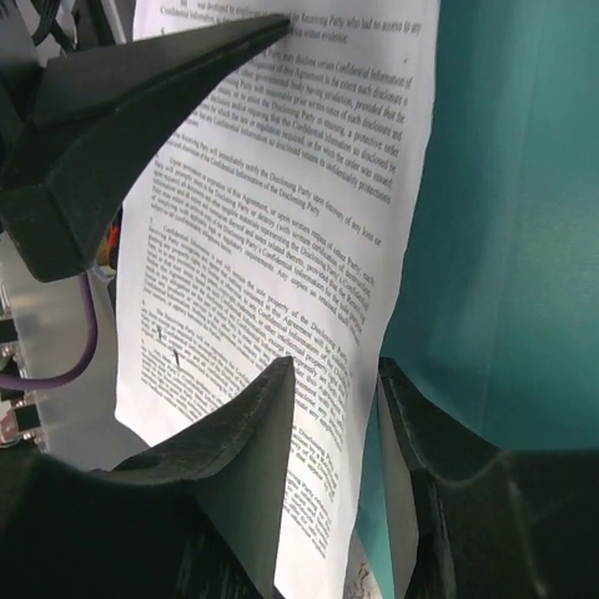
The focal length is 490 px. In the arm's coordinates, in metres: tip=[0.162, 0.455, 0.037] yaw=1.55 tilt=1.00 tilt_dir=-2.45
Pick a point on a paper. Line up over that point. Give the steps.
Paper: pixel (268, 217)
Where the gripper would land: (384, 351)
Gap right in the image: about -0.061 m
Gap up in the image: about 0.044 m
Image right, in the arm's axes = (cos(yaw), sin(yaw)) = (cos(1.55), sin(1.55)) = (0.021, 1.000)
Image up, in the arm's axes = (-sin(yaw), cos(yaw)) = (-1.000, 0.021)
Move = gap right * image right + gap up * image up = -0.061 * (0.021, 1.000) + 0.044 * (-1.000, 0.021) = (-0.045, -0.060) m
New position = tip + move = (0.162, 0.455) + (-0.045, -0.060) = (0.117, 0.395) m
Distance to move = sqrt((-0.045)^2 + (-0.060)^2) = 0.075 m
Lined up already (within 0.02 m)? 0.075 >= 0.02, so no
